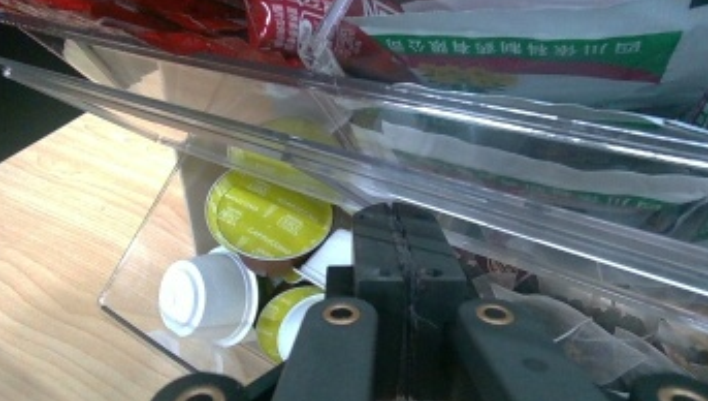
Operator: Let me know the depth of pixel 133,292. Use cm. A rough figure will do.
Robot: 21
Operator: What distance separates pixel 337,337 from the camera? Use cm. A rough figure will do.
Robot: 7
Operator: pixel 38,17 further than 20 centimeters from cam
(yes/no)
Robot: No.
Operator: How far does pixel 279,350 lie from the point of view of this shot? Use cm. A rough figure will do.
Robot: 20
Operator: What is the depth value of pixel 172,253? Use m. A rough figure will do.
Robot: 0.23
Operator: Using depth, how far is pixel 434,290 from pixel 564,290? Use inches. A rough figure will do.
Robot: 5
